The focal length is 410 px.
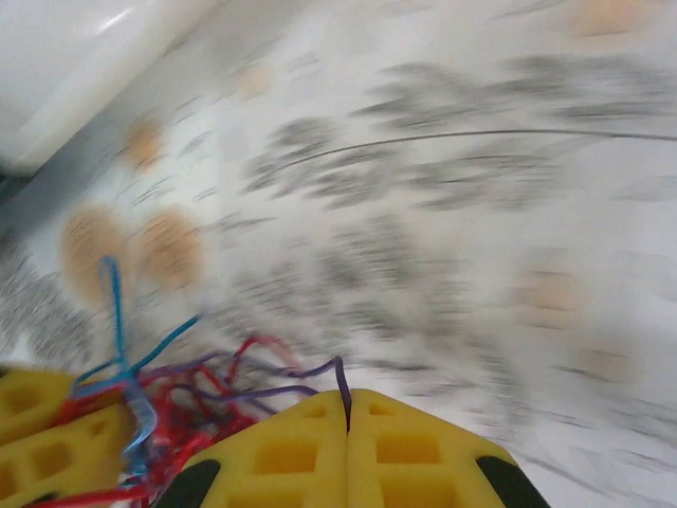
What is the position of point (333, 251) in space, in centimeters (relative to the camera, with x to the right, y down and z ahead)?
(-0.2, -0.1, 11.7)

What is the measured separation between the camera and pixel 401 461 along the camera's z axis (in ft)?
0.24

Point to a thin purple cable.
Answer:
(313, 370)

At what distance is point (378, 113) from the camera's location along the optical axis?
0.11m

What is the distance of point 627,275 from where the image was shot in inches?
3.47

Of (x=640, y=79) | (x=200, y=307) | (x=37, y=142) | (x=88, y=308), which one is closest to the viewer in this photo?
(x=640, y=79)

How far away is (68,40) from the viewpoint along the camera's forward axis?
0.10 m

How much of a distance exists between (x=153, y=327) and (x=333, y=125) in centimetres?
10.1

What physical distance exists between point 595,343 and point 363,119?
0.08 m

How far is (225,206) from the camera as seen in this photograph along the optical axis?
0.13m

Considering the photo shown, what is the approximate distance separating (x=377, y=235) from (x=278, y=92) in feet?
0.16

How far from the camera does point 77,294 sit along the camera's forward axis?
0.17 meters

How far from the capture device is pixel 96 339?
16.8cm

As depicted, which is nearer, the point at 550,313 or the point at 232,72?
the point at 550,313

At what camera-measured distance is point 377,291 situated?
0.11 metres

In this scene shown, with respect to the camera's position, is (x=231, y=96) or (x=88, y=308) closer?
(x=231, y=96)

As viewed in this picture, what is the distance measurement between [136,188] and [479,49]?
0.12 meters

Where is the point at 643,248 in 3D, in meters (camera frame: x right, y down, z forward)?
(0.064, -0.001, 0.086)
